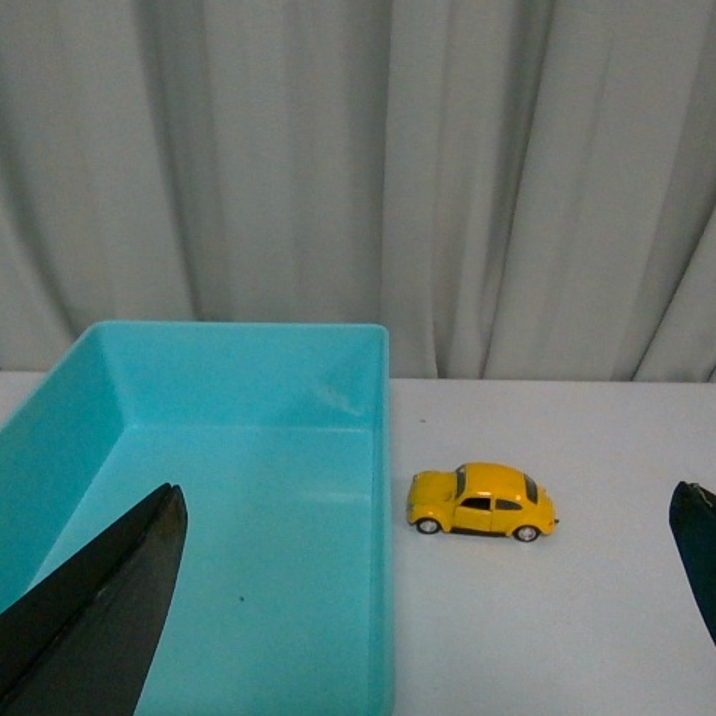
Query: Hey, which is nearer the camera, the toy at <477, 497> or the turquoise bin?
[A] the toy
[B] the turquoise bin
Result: B
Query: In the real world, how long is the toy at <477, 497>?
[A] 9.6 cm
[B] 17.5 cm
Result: A
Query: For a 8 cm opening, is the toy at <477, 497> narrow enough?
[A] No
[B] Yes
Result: B
